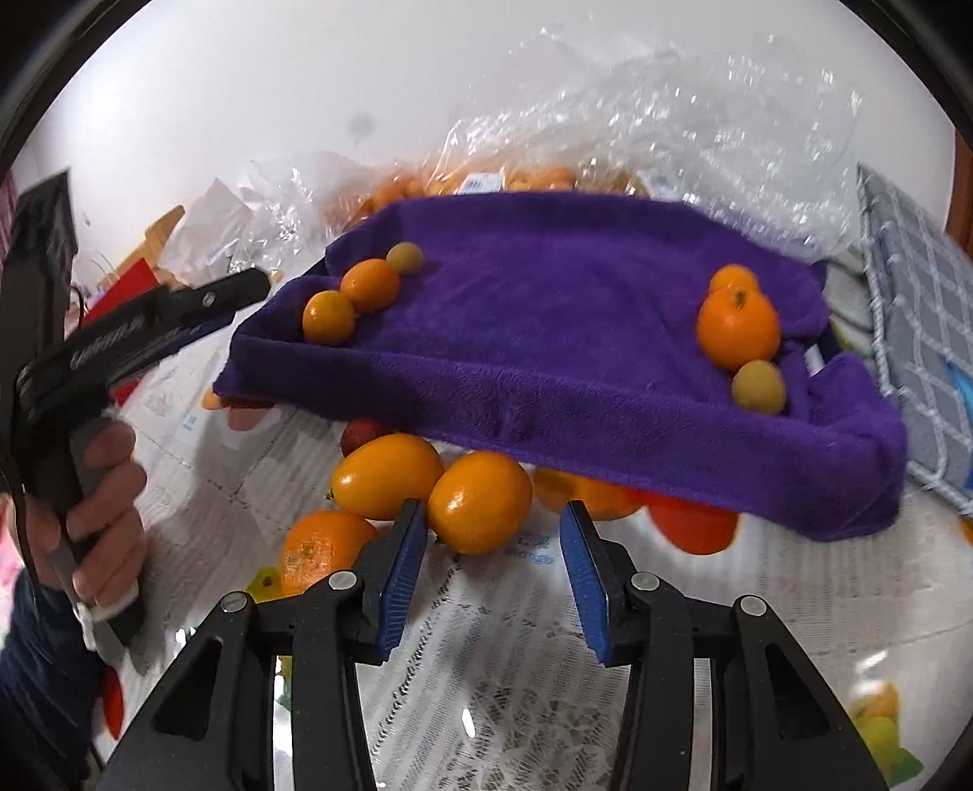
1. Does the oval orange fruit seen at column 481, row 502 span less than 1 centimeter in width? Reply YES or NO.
NO.
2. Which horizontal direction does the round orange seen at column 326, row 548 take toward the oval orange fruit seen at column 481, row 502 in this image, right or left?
Right.
